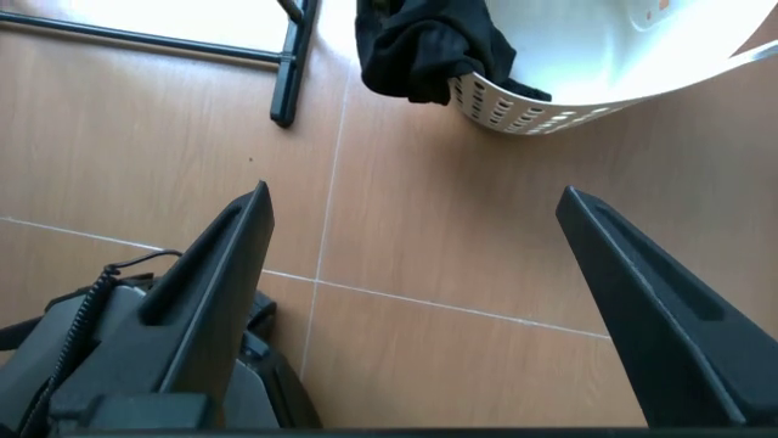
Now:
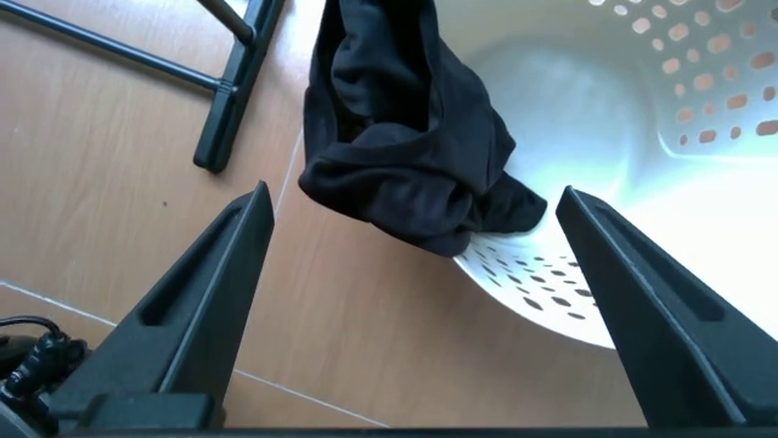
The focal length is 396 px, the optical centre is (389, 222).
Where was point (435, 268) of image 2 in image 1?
[472, 165]
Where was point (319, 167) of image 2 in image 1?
[378, 41]
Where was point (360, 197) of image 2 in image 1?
[408, 58]
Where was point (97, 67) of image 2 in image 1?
[188, 67]
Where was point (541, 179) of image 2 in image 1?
[543, 79]
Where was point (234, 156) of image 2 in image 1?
[298, 110]
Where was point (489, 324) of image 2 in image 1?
[524, 206]
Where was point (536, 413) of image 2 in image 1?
[579, 274]
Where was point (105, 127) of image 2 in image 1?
[199, 110]
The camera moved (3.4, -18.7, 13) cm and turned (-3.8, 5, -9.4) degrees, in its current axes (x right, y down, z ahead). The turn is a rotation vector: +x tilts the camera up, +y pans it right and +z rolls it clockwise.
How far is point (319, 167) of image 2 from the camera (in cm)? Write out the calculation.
In image 1: (378, 41)
Lens distortion: small
With the camera's turn undone = (378, 41) rotated by (3.8, -5, 9.4) degrees = (376, 5)
Disparity in y = 5 - 167 = -162 px
Pixels from centre = 5 - 222 = -217 px
Depth = (focal length · move down - pixels from centre · move ahead) / disparity = (396 · (-18.7) - (-217) · 13) / (-162) = (-7405.2 - (-2821)) / (-162) = -4584.2 / (-162) = 28.3 cm
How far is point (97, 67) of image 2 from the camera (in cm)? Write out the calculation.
In image 1: (188, 67)
Lens distortion: small
With the camera's turn undone = (188, 67) rotated by (3.8, -5, 9.4) degrees = (168, -9)
Disparity in y = -9 - 67 = -76 px
Pixels from centre = -9 - 222 = -231 px
Depth = (focal length · move down - pixels from centre · move ahead) / disparity = (396 · (-18.7) - (-231) · 13) / (-76) = (-7405.2 - (-3003)) / (-76) = -4402.2 / (-76) = 57.9 cm
